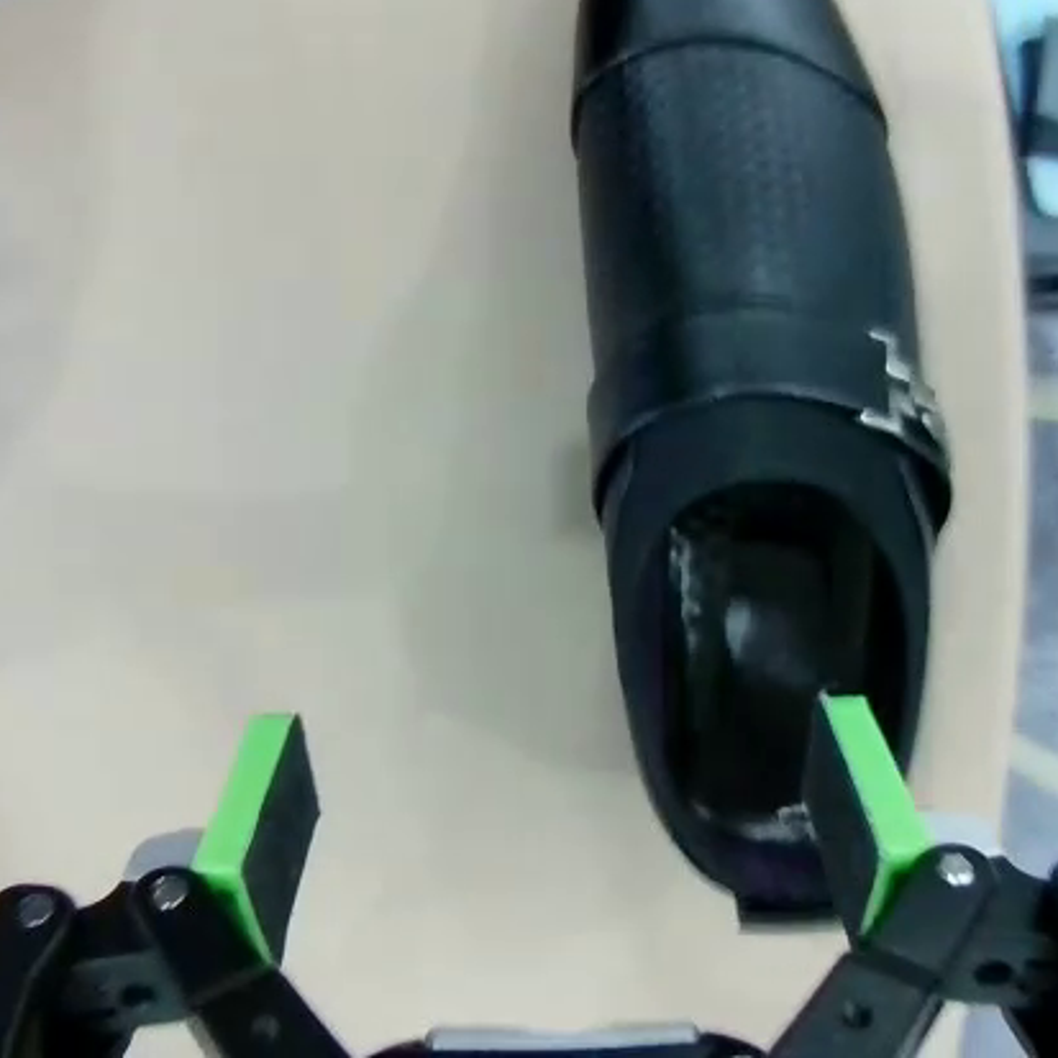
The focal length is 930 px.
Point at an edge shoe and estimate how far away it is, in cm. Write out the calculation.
Pixel: (751, 262)
Opposite edges: (588, 397), (923, 376)
Apparent size = sqrt((923 - 588)^2 + (397 - 376)^2) = 336 px
True size ≈ 7.4 cm
Depth = focal length * true size / apparent size = 930 * 7.4 / 336 = 20.5 cm
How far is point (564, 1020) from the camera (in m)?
0.314
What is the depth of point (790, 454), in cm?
16.6
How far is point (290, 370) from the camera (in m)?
0.282
